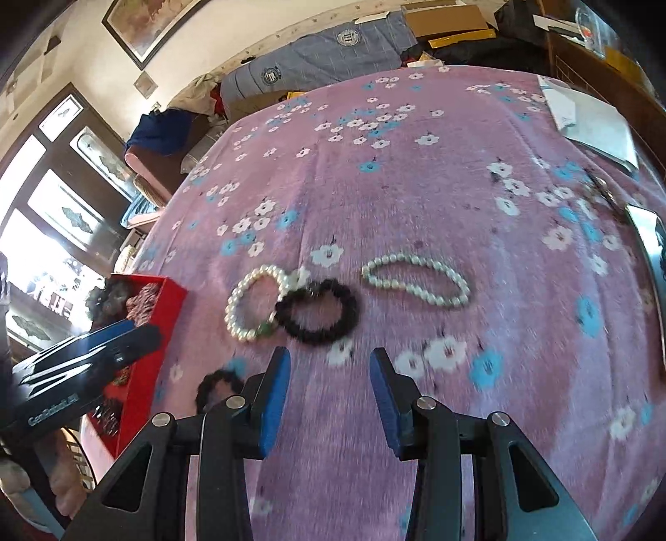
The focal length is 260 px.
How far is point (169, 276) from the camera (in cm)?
30.9
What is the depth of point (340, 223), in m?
0.22
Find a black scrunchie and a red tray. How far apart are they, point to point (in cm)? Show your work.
Black scrunchie: pixel (313, 290), depth ≈ 19.5 cm
Red tray: pixel (135, 395), depth ≈ 19.7 cm
Gap in the image plane ≈ 22.5 cm
Depth gap = 19.7 - 19.5 = 0.2 cm
Distance = sqrt(gap in the image plane^2 + depth gap^2) = sqrt(22.5^2 + 0.2^2) = 22.5 cm
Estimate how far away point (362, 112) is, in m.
0.32
